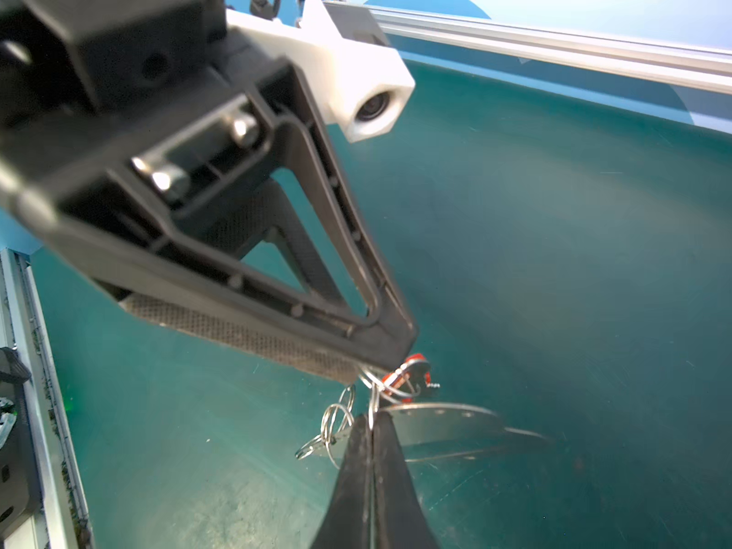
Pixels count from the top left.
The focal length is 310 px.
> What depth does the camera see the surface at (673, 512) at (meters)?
About 0.21 meters from the camera.
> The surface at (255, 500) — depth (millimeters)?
Around 250 millimeters.
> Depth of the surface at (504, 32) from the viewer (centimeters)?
Approximately 42 centimeters.
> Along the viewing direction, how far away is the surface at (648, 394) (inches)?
Depth: 9 inches.
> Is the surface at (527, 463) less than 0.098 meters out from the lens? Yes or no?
No
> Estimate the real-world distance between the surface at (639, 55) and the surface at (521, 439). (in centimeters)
My estimate is 42 centimeters.
